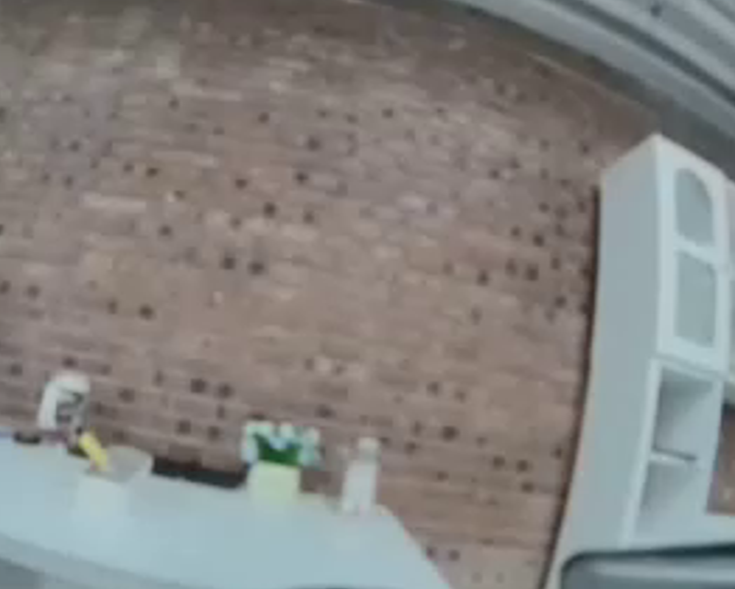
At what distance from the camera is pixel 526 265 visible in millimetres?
1300

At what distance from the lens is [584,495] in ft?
3.450

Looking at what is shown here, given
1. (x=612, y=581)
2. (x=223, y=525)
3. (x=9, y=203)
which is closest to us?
(x=612, y=581)

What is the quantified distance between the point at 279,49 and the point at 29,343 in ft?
3.867

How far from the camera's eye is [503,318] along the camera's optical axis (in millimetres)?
1243

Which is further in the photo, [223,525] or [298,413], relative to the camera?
[298,413]

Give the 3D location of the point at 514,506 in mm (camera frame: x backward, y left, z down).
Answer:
(-1123, -451, 607)

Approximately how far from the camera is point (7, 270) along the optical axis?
988 millimetres

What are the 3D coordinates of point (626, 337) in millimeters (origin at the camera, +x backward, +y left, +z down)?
(-1099, -721, 97)

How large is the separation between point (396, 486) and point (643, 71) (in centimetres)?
190.5

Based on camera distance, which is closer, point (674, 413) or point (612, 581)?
point (612, 581)

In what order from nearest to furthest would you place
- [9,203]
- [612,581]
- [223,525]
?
[612,581] → [223,525] → [9,203]

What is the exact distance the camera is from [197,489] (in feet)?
2.625

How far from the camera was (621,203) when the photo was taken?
125.0 centimetres

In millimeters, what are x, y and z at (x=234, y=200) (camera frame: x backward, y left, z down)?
(-1162, 366, -272)

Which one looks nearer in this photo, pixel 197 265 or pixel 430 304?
pixel 197 265

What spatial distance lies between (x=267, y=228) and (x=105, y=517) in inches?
33.08

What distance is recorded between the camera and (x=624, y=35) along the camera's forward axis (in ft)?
4.978

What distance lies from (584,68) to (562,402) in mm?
1302

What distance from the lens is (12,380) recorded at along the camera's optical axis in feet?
3.026

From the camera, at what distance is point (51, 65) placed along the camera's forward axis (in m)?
1.160

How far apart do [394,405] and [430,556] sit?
451mm

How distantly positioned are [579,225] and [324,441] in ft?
3.536
